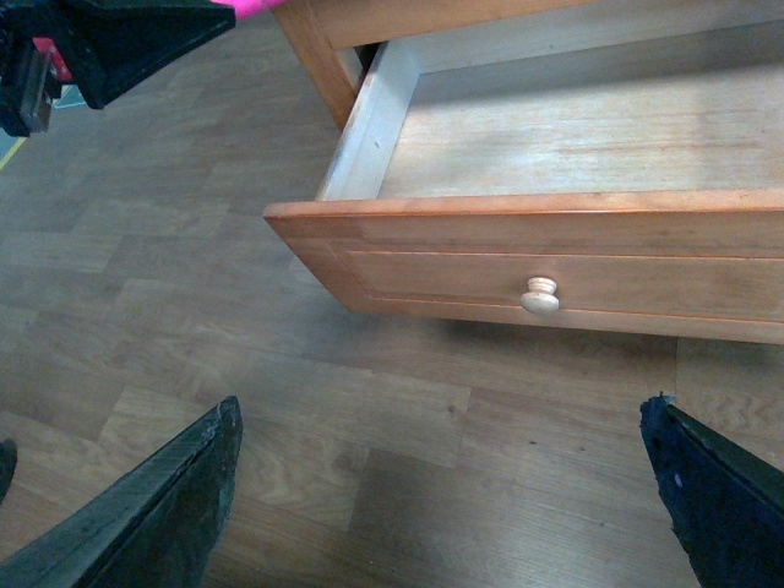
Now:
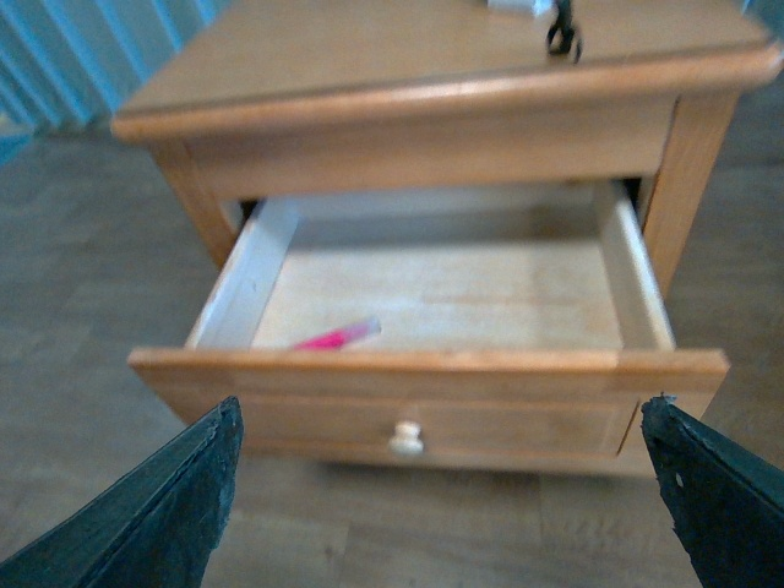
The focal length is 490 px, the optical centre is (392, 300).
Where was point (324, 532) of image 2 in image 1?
[447, 392]
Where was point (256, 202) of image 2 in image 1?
[376, 51]
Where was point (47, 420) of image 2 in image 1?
[201, 287]
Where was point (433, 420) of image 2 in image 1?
[571, 275]
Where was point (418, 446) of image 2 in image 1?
[553, 303]
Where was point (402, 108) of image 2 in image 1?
out of view
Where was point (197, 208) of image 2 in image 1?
[316, 61]
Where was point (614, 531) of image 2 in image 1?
[763, 412]
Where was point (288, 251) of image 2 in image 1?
[409, 109]
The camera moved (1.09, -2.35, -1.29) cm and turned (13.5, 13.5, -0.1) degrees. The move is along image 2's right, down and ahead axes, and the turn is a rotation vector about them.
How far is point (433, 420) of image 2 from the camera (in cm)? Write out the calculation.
In image 1: (571, 275)
Lens distortion: small
Without the rotation = (571, 275) rotated by (-13.5, -13.5, 0.1) degrees = (450, 390)
Disparity in y = 390 − 420 = -30 px
Pixels from centre = 390 − 300 = 90 px
Depth = (focal length × move down − pixels from centre × move ahead) ÷ disparity = (490 × (-2.35) − 90 × (-1.29)) ÷ (-30) = (-1151.5 − (-116.1)) ÷ (-30) = -1035.4 ÷ (-30) = 34.5 cm
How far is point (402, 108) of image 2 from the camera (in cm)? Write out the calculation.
In image 1: out of view, so can't triangulate
Estimated depth ≈ 34.5 cm
